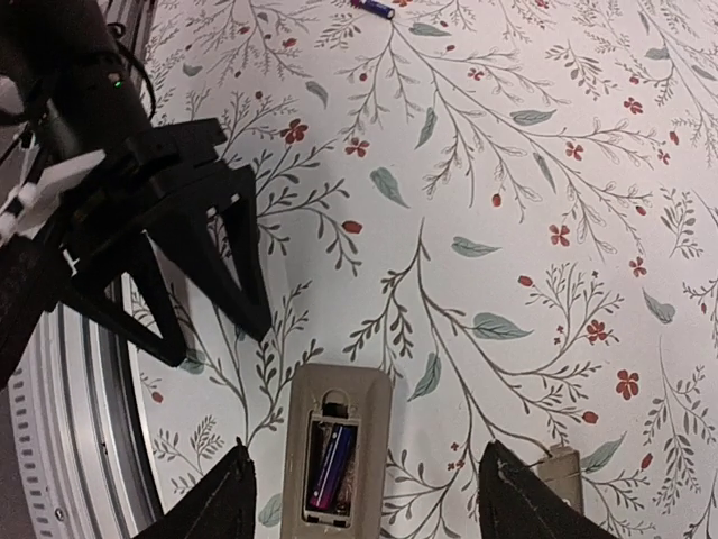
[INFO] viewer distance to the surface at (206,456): 0.19 m.
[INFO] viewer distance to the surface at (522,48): 0.24 m.
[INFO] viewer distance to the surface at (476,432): 0.17 m.
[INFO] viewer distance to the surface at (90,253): 0.14 m.
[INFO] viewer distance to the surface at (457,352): 0.19 m.
